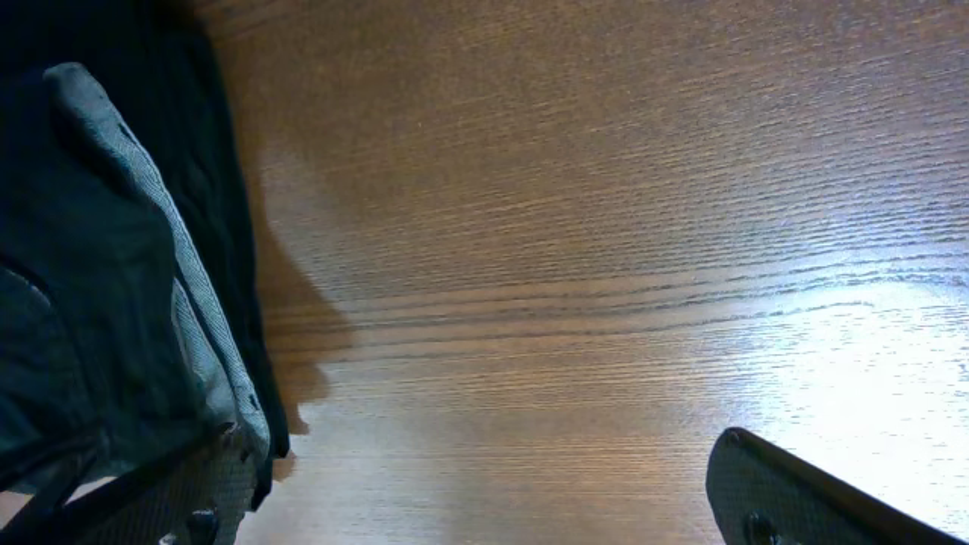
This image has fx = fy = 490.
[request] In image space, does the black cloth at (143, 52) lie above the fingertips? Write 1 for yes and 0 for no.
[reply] 1
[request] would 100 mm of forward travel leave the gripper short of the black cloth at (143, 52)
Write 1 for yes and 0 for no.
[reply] 1
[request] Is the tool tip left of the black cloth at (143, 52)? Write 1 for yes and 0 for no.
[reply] 0
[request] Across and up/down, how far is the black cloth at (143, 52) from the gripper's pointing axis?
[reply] left by 158 mm; up by 70 mm
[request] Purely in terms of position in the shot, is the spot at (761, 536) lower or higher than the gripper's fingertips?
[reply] lower
